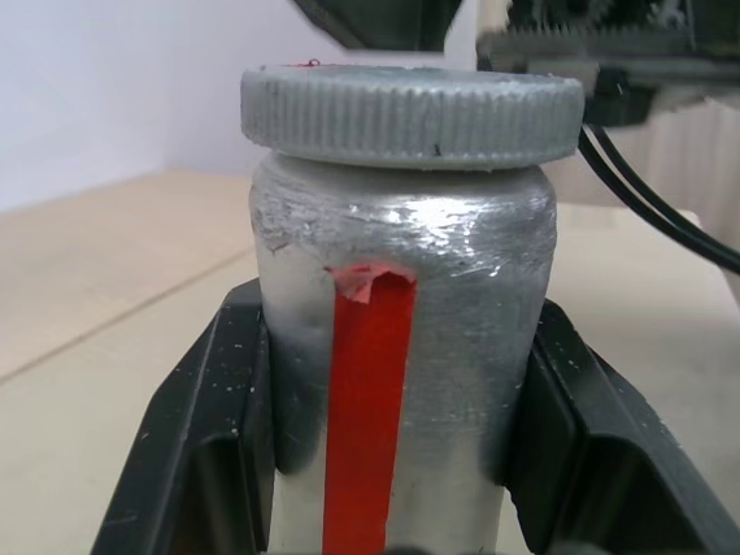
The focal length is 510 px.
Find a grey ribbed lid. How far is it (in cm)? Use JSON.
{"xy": [430, 118], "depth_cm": 5.6}
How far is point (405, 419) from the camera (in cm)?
6.5
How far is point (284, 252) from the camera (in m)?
0.06
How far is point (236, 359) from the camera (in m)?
0.07
